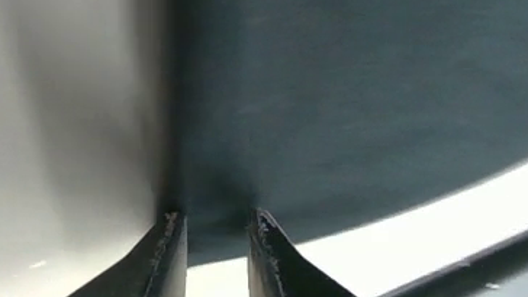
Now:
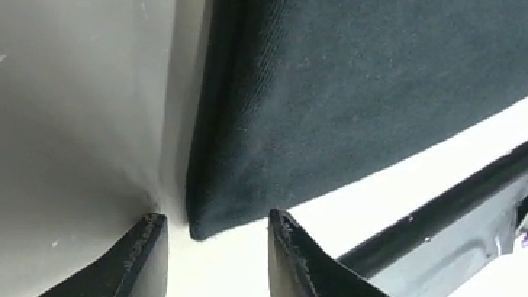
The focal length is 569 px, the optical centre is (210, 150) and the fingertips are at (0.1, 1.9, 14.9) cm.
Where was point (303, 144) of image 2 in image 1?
[281, 190]
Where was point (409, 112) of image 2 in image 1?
[418, 160]
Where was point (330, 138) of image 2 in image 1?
[313, 182]
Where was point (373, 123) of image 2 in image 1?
[371, 171]
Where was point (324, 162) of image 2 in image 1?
[314, 208]
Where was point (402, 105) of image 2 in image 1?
[409, 153]
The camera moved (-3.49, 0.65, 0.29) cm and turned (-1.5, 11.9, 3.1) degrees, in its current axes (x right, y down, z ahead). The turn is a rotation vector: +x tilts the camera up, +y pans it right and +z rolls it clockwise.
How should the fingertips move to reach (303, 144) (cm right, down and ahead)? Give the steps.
In image 1: (281, 190)
Lens distortion: small
With the camera's turn undone = (281, 190) rotated by (1.5, -11.9, -3.1) degrees = (164, 174)
Parallax in x = 164 - 303 = -139 px
Pixels from centre = 164 - 210 = -46 px
Depth = (focal length * move right - pixels from centre * move ahead) / parallax = (569 * (-3.49) - (-46) * 0.29) / (-139) = (-1985.81 - (-13.34)) / (-139) = -1972.47 / (-139) = 14.2 cm
Right of the camera = (x - centre x) * depth / focal length = (303 - 210) * 14.2 / 569 = 2.3 cm
Down from the camera = (y - centre y) * depth / focal length = (144 - 150) * 14.2 / 569 = -0.1 cm
Offset = (right, down, depth) - fingertips = (2.3, -0.1, 14.2) - (0.1, 1.9, 14.9) = (2.2, -2.0, -0.7) cm
Between the fingers? no
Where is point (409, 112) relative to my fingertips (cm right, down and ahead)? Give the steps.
In image 1: (418, 160)
Lens distortion: small
With the camera's turn undone = (418, 160) rotated by (1.5, -11.9, -3.1) degrees = (292, 137)
Parallax in x = 292 - 409 = -117 px
Pixels from centre = 292 - 210 = 82 px
Depth = (focal length * move right - pixels from centre * move ahead) / parallax = (569 * (-3.49) - 82 * 0.29) / (-117) = (-1985.81 - 23.78) / (-117) = -2009.59 / (-117) = 17.2 cm
Right of the camera = (x - centre x) * depth / focal length = (409 - 210) * 17.2 / 569 = 6.0 cm
Down from the camera = (y - centre y) * depth / focal length = (112 - 150) * 17.2 / 569 = -1.1 cm
Offset = (right, down, depth) - fingertips = (6.0, -1.1, 17.2) - (0.1, 1.9, 14.9) = (5.9, -3.0, 2.3) cm
Between the fingers? no
